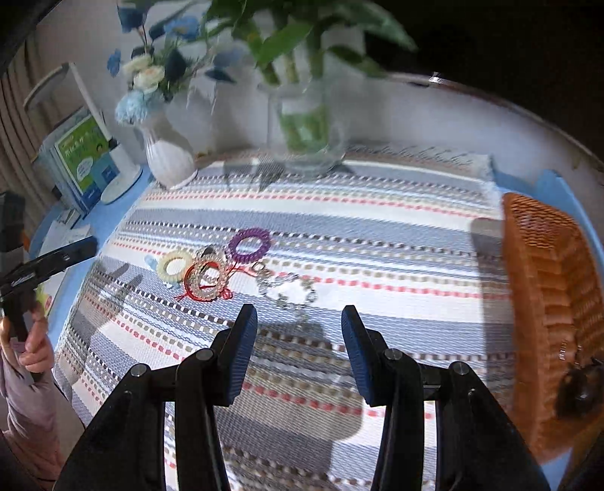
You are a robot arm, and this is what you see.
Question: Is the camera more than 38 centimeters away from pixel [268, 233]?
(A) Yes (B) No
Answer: B

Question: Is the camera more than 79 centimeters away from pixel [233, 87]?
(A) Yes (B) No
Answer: B

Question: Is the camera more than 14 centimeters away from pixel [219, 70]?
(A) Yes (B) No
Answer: A

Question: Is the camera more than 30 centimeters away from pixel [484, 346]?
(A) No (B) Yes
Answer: A

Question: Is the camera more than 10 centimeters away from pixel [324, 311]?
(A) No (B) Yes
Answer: B

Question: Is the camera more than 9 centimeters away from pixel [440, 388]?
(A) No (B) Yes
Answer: A

